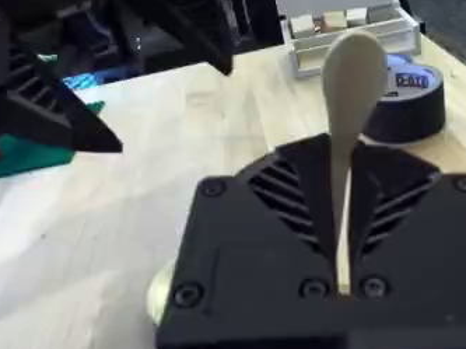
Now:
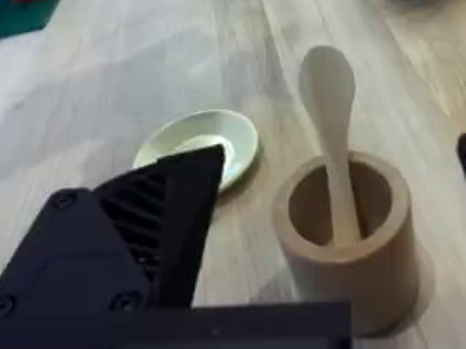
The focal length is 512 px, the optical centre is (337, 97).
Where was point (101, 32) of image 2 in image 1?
[122, 168]
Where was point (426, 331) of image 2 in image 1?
out of view
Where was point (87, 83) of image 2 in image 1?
[107, 215]
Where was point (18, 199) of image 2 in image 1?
[41, 325]
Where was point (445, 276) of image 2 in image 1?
out of view
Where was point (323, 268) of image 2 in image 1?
out of view
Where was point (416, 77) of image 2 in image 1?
hidden
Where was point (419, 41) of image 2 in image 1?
hidden
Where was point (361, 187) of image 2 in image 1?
hidden
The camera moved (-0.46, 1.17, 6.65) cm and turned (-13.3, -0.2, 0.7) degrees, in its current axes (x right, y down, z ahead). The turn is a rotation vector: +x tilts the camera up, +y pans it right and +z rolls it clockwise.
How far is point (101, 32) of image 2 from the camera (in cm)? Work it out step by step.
Same point in image 1: (122, 168)
Lens distortion: small
Corrected for the turn = (122, 168) rotated by (13.3, 0.2, -0.7) degrees = (125, 51)
Parallax in x = 125 − 101 = 24 px
Pixels from centre = 125 − 337 = -212 px
Depth = (focal length × move right − pixels from centre × move ahead) / parallax = (512 × (-0.46) − (-212) × 6.65) / 24 = (-235.52 − (-1409.8)) / 24 = 1174.28 / 24 = 48.9 cm
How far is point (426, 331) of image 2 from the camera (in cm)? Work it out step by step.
Same point in image 1: out of view, so can't triangulate
Estimated depth ≈ 22.1 cm
